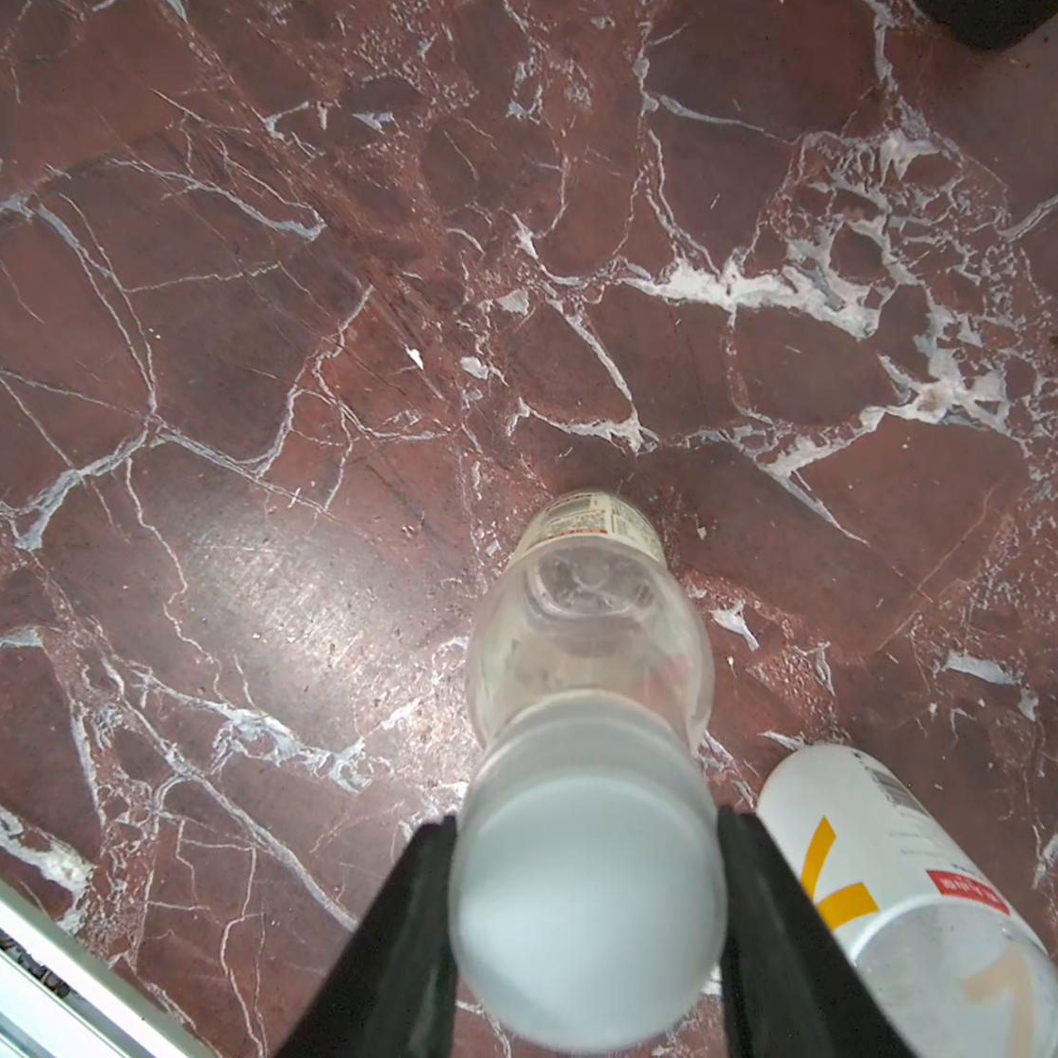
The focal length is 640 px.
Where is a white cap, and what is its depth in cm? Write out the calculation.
Pixel: (589, 871)
Edges: (451, 876), (721, 870)
Apparent size = sqrt((721 - 451)^2 + (876 - 870)^2) = 270 px
Actual size: about 3.6 cm
Distance = focal length * actual size / apparent size = 640 * 3.6 / 270 = 8.5 cm
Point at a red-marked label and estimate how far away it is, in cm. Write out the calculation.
Pixel: (960, 886)
Edges: (930, 877), (1005, 901)
Apparent size = sqrt((1005 - 930)^2 + (901 - 877)^2) = 79 px
Actual size: about 2.3 cm
Distance = focal length * actual size / apparent size = 640 * 2.3 / 79 = 18.6 cm
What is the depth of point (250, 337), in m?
0.278
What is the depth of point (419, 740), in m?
0.290
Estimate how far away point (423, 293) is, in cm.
27.7
